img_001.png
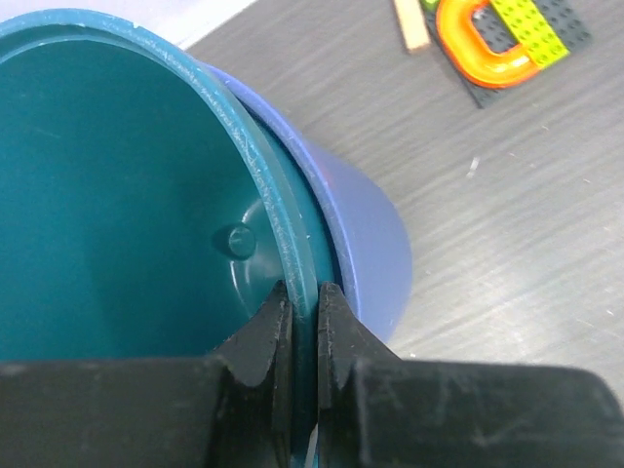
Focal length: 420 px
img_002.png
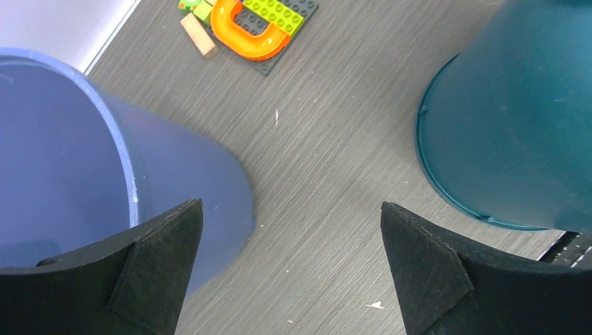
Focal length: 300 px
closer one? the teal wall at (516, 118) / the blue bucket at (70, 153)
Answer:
the teal wall
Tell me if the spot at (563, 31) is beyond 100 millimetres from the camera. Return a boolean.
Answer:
true
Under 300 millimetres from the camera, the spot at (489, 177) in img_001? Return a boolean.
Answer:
false
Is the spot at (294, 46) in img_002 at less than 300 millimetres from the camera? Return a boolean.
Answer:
false
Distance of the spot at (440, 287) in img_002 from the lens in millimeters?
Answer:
approximately 87 millimetres
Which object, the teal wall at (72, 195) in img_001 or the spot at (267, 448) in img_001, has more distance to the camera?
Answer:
the teal wall at (72, 195) in img_001
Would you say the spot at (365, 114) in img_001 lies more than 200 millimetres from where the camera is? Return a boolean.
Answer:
true
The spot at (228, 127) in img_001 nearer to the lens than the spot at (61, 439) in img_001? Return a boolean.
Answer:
false
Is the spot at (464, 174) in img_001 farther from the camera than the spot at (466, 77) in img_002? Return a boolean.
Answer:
true
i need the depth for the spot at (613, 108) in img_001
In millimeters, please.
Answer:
approximately 436 millimetres
